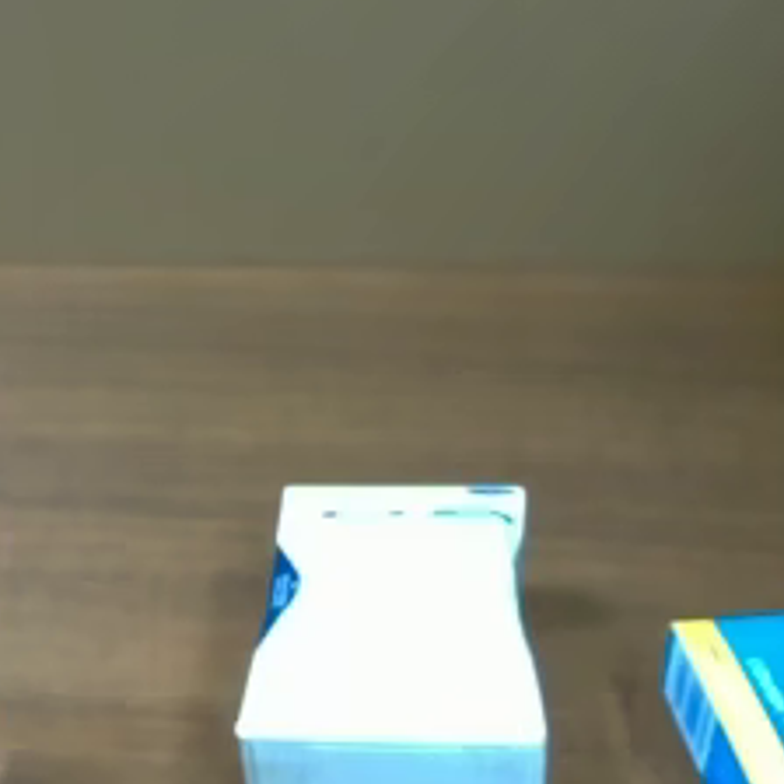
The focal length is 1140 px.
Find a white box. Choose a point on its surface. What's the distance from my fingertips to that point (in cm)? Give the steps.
Where the fingertips would meet: at (337, 728), depth ≈ 9.5 cm
White box: at (393, 705), depth ≈ 29.5 cm
Ahead = object depth - fingertip depth = 29.5 - 9.5 = 20.0 cm
Right of the fingertips ≈ 1.4 cm
Down from the fingertips ≈ 6.8 cm
Total distance = √(ahead² + right² + down²) = √(20.0² + 1.4² + 6.8²) = 21.2 cm
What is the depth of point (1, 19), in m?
0.586
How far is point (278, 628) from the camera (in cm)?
32.2
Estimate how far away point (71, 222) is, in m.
0.638
